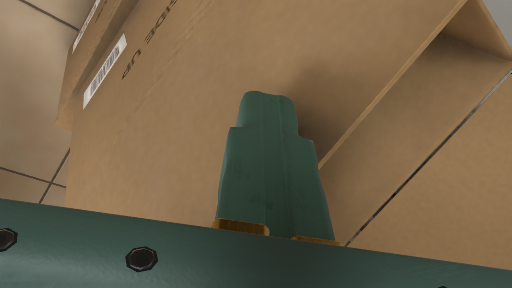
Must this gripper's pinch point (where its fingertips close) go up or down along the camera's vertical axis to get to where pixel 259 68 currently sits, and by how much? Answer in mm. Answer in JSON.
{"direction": "up", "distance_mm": 24}

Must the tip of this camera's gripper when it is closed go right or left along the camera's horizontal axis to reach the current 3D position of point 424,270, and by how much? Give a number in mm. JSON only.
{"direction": "right", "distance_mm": 27}

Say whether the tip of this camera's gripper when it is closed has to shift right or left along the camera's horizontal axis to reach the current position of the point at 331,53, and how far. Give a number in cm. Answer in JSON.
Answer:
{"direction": "right", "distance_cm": 2.7}

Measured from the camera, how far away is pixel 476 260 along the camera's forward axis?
33.1 centimetres

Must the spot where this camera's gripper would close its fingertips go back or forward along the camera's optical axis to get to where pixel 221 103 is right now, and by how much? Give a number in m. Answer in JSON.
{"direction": "forward", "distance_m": 0.036}

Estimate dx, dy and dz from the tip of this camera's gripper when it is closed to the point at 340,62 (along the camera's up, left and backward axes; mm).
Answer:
(21, -30, 1)

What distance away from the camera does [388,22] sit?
143 mm

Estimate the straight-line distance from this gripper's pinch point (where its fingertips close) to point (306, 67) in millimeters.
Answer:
29

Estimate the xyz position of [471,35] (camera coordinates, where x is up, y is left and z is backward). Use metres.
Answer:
(0.099, -0.197, -0.349)

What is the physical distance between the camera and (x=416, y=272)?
67 mm

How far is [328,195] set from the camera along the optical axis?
1.388 feet

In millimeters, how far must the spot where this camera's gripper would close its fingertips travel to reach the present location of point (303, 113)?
16

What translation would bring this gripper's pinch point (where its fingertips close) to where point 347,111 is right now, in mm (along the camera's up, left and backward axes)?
(1, -31, 10)

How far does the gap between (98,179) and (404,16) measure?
0.195 m

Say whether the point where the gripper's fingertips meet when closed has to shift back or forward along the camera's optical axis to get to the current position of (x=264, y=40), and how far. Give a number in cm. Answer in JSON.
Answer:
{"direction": "forward", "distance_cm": 3.0}

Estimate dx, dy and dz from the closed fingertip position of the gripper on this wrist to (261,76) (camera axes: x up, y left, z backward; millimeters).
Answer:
(20, 1, -24)

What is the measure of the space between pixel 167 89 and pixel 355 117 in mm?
122

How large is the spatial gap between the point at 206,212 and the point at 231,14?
105 mm

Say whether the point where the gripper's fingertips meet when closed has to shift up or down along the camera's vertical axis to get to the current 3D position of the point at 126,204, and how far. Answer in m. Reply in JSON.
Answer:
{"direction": "down", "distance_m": 0.045}

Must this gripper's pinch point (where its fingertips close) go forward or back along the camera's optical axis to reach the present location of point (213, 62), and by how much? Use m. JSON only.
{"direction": "forward", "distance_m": 0.049}
